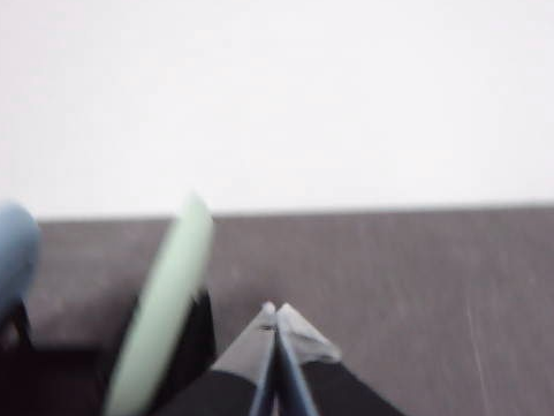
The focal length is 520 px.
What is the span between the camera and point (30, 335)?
509 mm

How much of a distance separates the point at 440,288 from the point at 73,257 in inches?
18.89

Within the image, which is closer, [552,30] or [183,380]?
[183,380]

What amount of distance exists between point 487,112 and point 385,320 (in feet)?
1.26

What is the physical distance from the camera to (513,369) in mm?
470

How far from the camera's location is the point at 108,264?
0.69 meters

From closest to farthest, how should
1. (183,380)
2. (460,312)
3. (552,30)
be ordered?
(183,380), (460,312), (552,30)

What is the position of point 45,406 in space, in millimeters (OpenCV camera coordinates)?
(-202, 173, 451)

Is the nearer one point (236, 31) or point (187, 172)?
point (236, 31)

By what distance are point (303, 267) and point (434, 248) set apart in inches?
7.00

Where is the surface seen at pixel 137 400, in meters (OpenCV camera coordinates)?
(-0.093, 0.128, 0.344)

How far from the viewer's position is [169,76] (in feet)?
2.48

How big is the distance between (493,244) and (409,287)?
16.2 centimetres

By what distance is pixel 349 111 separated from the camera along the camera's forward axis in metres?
0.77

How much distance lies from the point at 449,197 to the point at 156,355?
0.60m

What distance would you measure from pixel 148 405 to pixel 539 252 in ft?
1.72

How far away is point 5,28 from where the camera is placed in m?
0.74

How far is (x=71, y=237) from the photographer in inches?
30.12

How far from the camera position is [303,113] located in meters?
0.77

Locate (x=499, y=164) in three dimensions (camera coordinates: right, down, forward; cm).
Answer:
(33.4, -6.6, 78.6)

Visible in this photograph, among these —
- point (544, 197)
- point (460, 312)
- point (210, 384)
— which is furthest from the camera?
point (544, 197)

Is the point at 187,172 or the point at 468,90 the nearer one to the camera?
the point at 468,90

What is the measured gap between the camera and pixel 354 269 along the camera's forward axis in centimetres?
64.3
